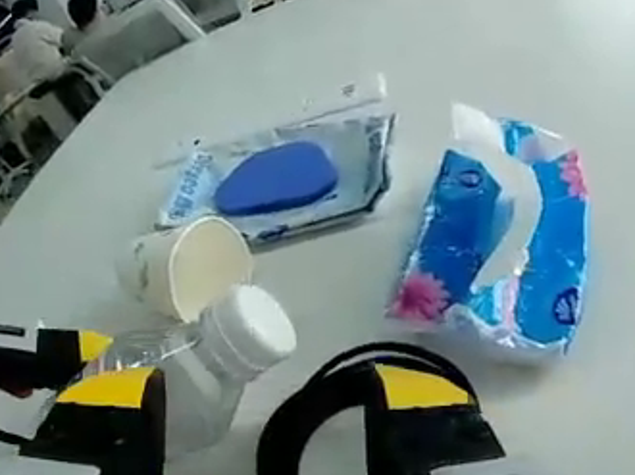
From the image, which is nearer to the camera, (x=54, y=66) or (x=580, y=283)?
(x=580, y=283)

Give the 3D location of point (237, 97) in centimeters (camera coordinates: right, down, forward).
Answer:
(-11.2, -20.1, 55.5)

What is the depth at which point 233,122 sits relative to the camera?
19.61 inches

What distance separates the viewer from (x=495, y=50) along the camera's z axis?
38.3 centimetres

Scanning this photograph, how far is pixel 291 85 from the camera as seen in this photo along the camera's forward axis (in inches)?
19.92

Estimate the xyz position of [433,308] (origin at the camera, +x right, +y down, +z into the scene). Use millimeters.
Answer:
(62, 38, 208)

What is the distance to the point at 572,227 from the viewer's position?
20.2 cm

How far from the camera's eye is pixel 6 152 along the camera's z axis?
11.390 feet

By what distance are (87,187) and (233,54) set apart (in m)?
0.37

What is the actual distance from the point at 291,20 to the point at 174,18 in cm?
36.9

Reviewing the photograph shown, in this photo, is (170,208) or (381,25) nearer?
(170,208)

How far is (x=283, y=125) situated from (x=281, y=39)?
1.053 feet

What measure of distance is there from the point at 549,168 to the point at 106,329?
0.37 metres

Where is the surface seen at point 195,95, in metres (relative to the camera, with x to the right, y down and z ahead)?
(-0.203, -0.239, 0.637)

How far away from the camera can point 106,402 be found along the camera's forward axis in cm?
8.1

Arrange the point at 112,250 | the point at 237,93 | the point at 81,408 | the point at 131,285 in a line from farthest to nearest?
1. the point at 237,93
2. the point at 112,250
3. the point at 131,285
4. the point at 81,408

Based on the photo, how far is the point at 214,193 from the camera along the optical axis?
36.5cm

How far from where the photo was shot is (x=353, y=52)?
506 millimetres

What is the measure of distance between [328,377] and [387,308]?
52 mm

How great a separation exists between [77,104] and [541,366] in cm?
382.2

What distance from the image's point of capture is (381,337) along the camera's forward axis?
231 mm

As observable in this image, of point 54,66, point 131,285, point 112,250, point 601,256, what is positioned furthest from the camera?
point 54,66

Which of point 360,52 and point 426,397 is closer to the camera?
point 426,397
